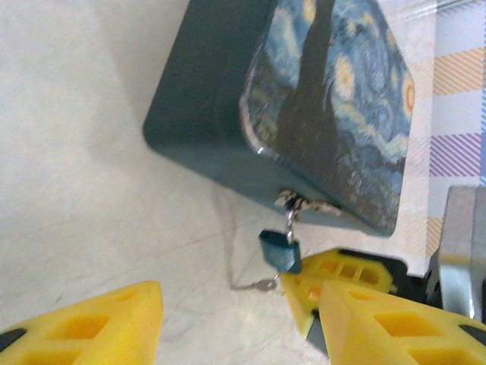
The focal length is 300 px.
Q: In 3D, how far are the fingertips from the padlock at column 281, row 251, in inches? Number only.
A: 3.3
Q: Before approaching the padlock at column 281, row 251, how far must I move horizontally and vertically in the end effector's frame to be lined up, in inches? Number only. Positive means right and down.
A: (0.9, 1.5)
